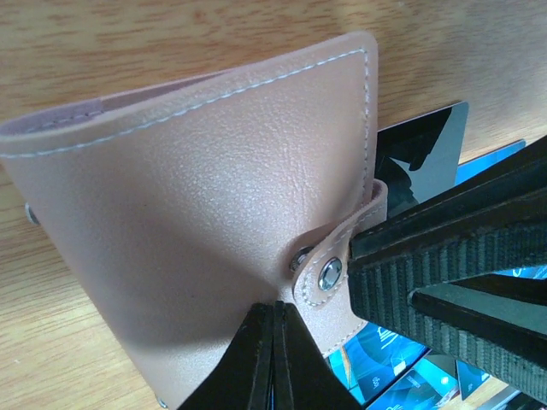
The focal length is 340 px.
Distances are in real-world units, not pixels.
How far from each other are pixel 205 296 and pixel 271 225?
0.024 m

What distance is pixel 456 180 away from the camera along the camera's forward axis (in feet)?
0.440

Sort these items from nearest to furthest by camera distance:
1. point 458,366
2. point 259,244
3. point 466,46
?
point 259,244 < point 466,46 < point 458,366

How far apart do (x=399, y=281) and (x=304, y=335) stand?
2.6 cm

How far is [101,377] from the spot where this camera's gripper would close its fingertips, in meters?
0.055

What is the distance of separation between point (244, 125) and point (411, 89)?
63 mm

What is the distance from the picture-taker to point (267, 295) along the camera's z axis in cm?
9.0

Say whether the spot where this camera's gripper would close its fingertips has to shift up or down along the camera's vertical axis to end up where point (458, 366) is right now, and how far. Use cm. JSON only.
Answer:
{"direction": "down", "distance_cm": 7.7}

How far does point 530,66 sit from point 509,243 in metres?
0.097

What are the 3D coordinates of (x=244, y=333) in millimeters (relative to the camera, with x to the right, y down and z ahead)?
(-6, 29, 73)

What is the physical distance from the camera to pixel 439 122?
0.114 m

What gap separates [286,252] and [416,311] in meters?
0.034

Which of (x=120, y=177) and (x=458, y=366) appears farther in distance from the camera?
(x=458, y=366)

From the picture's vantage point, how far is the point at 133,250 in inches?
2.68

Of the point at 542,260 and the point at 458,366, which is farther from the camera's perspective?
the point at 458,366

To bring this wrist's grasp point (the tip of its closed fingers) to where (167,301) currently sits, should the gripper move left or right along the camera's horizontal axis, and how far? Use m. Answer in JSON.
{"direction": "left", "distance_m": 0.024}

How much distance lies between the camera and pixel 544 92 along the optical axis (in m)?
0.134

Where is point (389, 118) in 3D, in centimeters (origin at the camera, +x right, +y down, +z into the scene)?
(3.7, -2.6, 10.3)

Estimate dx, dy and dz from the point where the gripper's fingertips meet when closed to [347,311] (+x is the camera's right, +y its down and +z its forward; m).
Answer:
(0.025, 0.003, 0.016)

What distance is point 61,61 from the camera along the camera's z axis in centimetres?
6.1

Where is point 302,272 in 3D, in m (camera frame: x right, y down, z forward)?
(0.008, 0.019, 0.088)

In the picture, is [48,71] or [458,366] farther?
[458,366]

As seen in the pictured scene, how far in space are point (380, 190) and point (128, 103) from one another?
2.73 inches

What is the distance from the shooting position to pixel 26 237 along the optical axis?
0.237 ft

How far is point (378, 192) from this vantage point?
0.097 metres

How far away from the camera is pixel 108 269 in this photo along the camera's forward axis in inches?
2.73

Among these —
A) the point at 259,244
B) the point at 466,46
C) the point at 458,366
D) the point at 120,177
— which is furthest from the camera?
the point at 458,366
